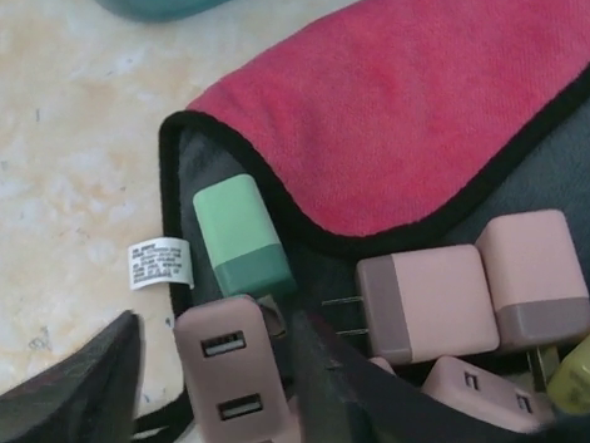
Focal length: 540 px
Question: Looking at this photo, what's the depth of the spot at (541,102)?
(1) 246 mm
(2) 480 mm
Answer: (1)

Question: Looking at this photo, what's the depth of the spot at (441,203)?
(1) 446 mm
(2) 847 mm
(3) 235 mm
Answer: (3)

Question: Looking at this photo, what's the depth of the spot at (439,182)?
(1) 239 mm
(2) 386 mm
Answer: (1)

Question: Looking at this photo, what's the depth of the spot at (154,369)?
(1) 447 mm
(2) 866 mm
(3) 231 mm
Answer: (3)

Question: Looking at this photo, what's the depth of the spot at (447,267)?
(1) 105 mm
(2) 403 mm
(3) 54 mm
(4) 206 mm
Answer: (4)

